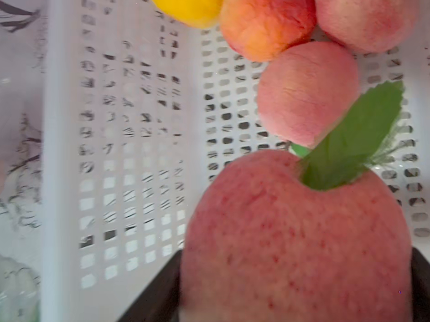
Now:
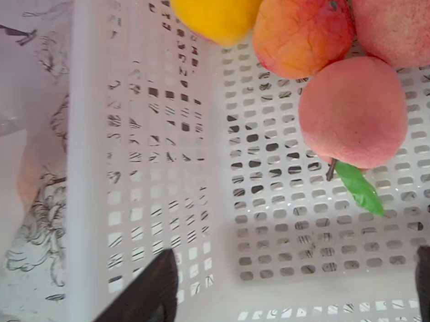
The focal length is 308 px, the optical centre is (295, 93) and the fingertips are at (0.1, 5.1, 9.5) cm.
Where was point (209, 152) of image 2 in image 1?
[186, 128]
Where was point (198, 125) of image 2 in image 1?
[175, 103]
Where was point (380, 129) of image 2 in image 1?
[323, 113]
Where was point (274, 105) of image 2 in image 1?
[247, 86]
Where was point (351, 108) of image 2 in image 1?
[297, 92]
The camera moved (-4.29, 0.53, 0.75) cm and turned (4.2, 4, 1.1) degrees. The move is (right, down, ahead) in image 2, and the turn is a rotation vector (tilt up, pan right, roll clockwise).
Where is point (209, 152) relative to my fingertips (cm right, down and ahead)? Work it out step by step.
Same point in image 1: (186, 128)
Lens distortion: small
Without the rotation = (186, 128) rotated by (-4.2, -4, -1.1) degrees = (161, 155)
Shift in x = 161 - 209 = -48 px
Pixels from centre = 161 - 295 = -134 px
Depth = (focal length * move right - pixels from centre * move ahead) / shift = (308 * (-4.29) - (-134) * 0.75) / (-48) = (-1321.32 - (-100.5)) / (-48) = -1220.82 / (-48) = 25.4 cm
Right of the camera: about -7.1 cm
Down from the camera: about 4.6 cm
Offset = (right, down, depth) - fingertips = (-7.1, 4.6, 25.4) - (0.1, 5.1, 9.5) = (-7.2, -0.5, 15.9) cm
Between the fingers? no
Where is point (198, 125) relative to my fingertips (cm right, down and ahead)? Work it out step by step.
Same point in image 1: (175, 103)
Lens distortion: small
Without the rotation = (175, 103) rotated by (-4.2, -4, -1.1) degrees = (149, 129)
Shift in x = 149 - 198 = -49 px
Pixels from centre = 149 - 295 = -146 px
Depth = (focal length * move right - pixels from centre * move ahead) / shift = (308 * (-4.29) - (-146) * 0.75) / (-49) = (-1321.32 - (-109.5)) / (-49) = -1211.82 / (-49) = 24.7 cm
Right of the camera = (x - centre x) * depth / focal length = (198 - 295) * 24.7 / 308 = -7.8 cm
Down from the camera = (y - centre y) * depth / focal length = (125 - 93) * 24.7 / 308 = 2.6 cm
Offset = (right, down, depth) - fingertips = (-7.8, 2.6, 24.7) - (0.1, 5.1, 9.5) = (-7.9, -2.5, 15.2) cm
Between the fingers? no
